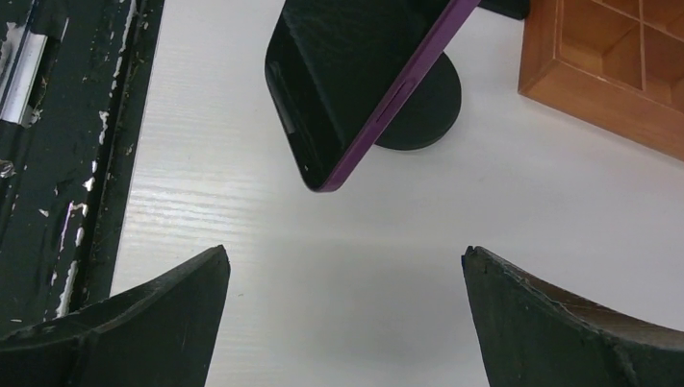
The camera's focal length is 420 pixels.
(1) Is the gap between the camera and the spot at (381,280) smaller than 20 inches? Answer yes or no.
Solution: yes
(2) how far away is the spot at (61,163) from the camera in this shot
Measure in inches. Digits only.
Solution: 10.3
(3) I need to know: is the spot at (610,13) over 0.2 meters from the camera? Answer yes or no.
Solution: yes
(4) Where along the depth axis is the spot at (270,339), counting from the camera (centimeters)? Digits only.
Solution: 25.1
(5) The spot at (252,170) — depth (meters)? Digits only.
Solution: 0.290
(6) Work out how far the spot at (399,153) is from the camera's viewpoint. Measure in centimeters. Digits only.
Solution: 32.2
